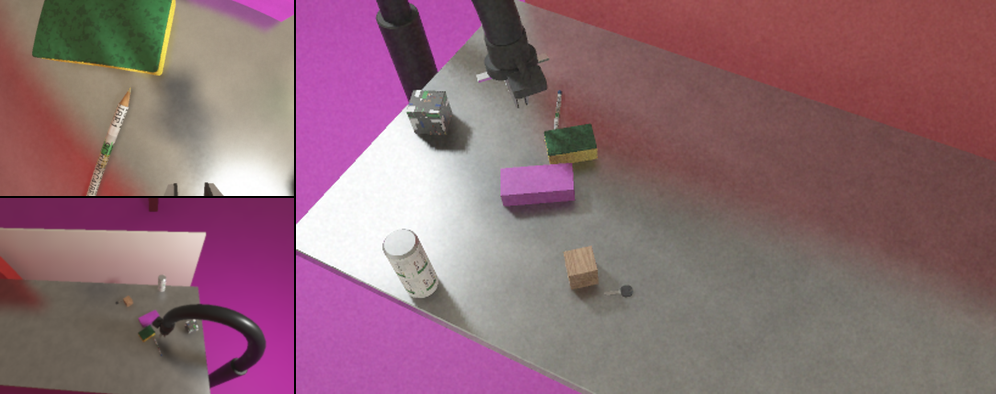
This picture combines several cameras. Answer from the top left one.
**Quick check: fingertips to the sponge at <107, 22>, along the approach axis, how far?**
1.9 cm

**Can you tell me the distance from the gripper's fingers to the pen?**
7.8 cm

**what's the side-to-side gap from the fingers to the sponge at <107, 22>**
Left by 4.8 cm

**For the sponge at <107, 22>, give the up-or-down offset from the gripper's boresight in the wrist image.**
Up by 9.3 cm

